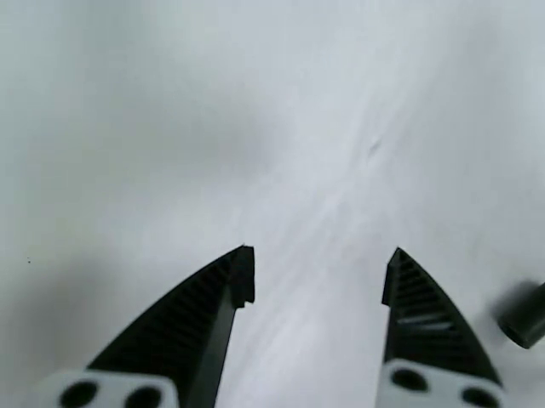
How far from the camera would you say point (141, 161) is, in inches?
7.8 in

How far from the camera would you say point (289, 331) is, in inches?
7.6 in

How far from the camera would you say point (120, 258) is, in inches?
7.6 in

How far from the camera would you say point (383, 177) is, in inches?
7.9 in

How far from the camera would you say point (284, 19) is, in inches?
8.1 in

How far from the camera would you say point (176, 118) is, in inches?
7.9 in

